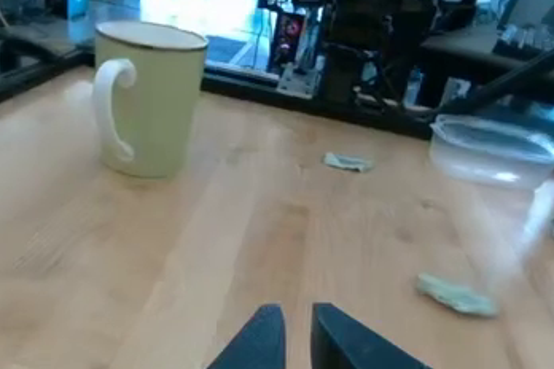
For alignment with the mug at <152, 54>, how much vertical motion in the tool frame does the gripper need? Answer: up: 4.7 cm
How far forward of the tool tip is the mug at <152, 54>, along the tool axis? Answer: 32.6 cm
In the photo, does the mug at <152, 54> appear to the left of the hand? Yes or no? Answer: yes
